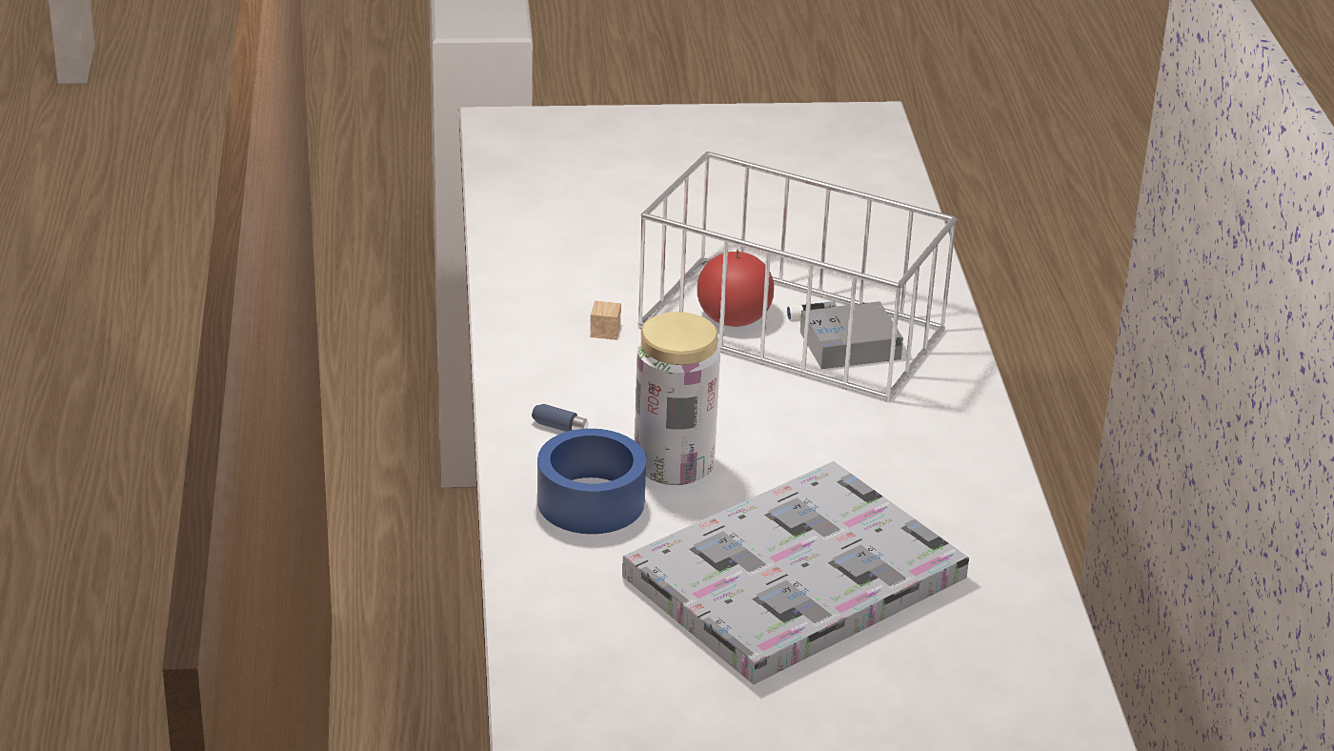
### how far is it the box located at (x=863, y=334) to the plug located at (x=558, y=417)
The box located at (x=863, y=334) and the plug located at (x=558, y=417) are 0.3 meters apart.

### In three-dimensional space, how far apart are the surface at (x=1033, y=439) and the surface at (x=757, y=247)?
The 3D distance between the surface at (x=1033, y=439) and the surface at (x=757, y=247) comes to 1.4 meters.

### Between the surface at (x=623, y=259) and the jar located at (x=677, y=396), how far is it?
The distance separating the jar located at (x=677, y=396) and the surface at (x=623, y=259) is roughly 0.4 meters.

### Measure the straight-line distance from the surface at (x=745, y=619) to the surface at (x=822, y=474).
Measured point to point, the surface at (x=745, y=619) and the surface at (x=822, y=474) are 0.2 meters apart.

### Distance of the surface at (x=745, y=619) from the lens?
Along the camera's viewing axis, the surface at (x=745, y=619) is 2.2 meters out.

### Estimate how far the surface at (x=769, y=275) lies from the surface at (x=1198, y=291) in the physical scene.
A string stretched from the surface at (x=1198, y=291) to the surface at (x=769, y=275) would measure 0.6 meters.

